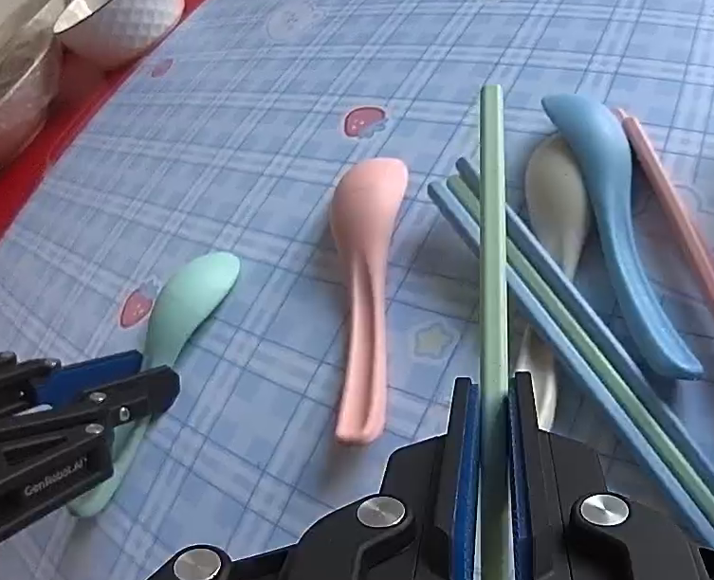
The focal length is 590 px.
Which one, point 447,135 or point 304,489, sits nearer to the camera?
point 304,489

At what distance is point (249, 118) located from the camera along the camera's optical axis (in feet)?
1.19

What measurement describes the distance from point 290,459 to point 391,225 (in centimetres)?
10.4

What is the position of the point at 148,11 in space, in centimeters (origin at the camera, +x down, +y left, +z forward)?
(-25.5, 21.2, 49.2)

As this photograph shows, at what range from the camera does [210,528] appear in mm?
216

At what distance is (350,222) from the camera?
0.25 m

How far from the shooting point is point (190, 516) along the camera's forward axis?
0.732 feet

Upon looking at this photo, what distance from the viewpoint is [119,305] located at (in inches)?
12.42

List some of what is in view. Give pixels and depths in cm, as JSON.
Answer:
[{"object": "white spoon", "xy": [558, 208], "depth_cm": 21.0}, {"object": "white bowl", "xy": [122, 19], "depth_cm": 47.8}, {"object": "blue spoon", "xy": [625, 237], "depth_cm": 19.7}, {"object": "green chopstick", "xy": [492, 218], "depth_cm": 14.2}, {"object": "pink spoon", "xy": [364, 294], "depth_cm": 23.6}]

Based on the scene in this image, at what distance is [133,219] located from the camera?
35.8 cm

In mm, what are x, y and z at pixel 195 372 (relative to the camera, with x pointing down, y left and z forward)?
(38, 76, 263)

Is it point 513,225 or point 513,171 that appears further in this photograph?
point 513,171

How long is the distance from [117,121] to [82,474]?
0.36 metres

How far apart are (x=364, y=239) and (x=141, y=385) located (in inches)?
4.50

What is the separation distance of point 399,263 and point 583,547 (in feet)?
0.60

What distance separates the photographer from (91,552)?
0.23 metres

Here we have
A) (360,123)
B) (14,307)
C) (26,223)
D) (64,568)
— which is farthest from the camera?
(26,223)

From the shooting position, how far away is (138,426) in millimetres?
254
